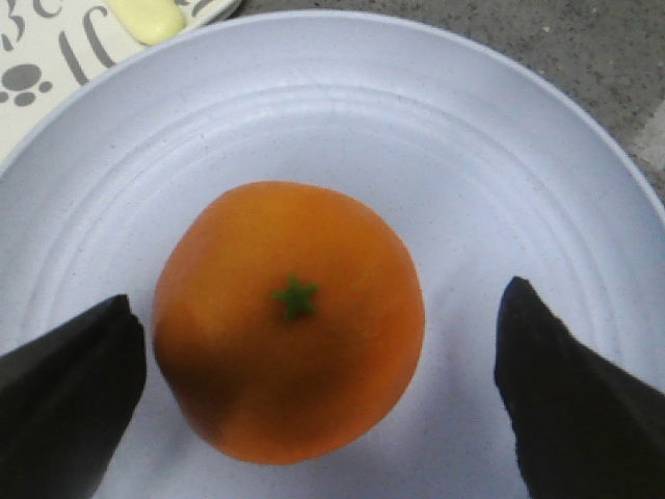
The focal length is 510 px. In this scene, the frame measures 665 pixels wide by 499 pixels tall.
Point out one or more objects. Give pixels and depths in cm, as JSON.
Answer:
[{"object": "plate", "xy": [468, 135], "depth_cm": 18.9}, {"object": "orange", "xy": [290, 313], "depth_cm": 11.4}]

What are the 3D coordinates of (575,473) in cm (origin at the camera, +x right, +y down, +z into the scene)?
(3.6, 3.7, 7.7)

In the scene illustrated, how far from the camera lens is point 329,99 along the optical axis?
0.633 feet

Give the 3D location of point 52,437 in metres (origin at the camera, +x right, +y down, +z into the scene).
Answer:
(-0.039, 0.029, 0.071)

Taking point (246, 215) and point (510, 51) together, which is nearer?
point (246, 215)

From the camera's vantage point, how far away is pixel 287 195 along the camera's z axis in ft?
0.428

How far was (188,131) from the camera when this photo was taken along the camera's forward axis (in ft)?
0.608

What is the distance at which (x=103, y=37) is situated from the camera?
0.210 m

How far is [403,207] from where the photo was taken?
0.188m

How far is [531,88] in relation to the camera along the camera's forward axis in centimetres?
17.7

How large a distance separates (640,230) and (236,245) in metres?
0.127

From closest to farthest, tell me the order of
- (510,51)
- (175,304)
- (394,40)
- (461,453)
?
(175,304) < (461,453) < (394,40) < (510,51)

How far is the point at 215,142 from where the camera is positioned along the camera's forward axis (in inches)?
7.41

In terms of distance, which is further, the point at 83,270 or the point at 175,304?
the point at 83,270

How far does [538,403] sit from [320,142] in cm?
12.9

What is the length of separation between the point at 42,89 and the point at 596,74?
22.5 centimetres

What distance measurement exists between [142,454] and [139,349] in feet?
0.271

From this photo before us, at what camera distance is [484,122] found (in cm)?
18.7
